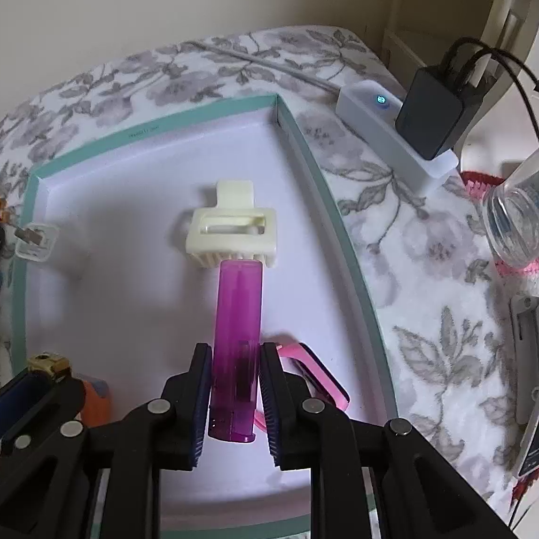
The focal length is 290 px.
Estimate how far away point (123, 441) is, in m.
0.064
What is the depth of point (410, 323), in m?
0.165
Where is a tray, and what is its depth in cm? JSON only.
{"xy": [141, 306], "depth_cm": 18.7}
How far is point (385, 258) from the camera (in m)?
0.181
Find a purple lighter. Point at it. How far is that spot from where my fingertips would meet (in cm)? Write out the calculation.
Where the fingertips would meet: pixel (234, 355), depth ≈ 12.9 cm
Purple lighter: pixel (240, 278), depth ≈ 12.7 cm
Ahead = object depth − fingertip depth = 12.7 − 12.9 = -0.2 cm
Right of the fingertips ≈ 0.3 cm
Down from the fingertips ≈ -3.5 cm
Straight-line distance = √(ahead² + right² + down²) = √((-0.2)² + 0.3² + (-3.5)²) = 3.5 cm
